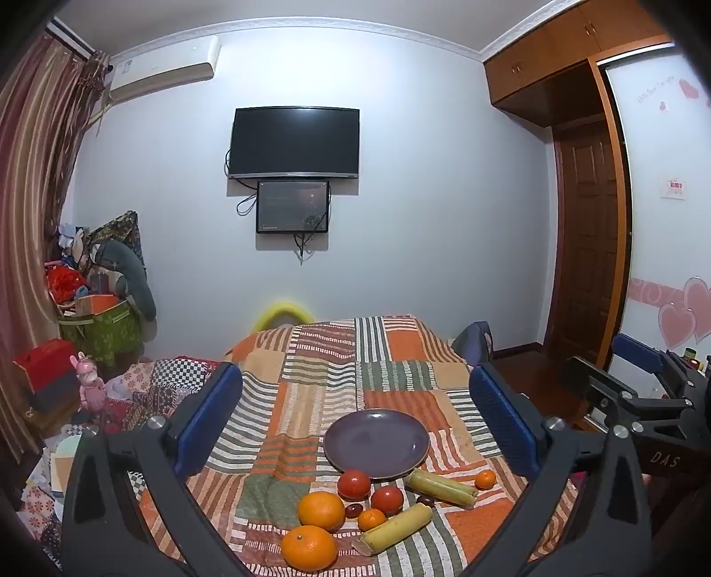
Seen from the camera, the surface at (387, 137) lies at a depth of 148.4 cm.
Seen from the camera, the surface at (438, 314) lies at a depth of 177.3 cm.
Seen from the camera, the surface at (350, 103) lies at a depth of 139.7 cm.
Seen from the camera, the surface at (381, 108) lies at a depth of 143.9 cm.
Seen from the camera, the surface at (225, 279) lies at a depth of 145.0 cm.
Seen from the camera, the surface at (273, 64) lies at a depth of 124.0 cm.
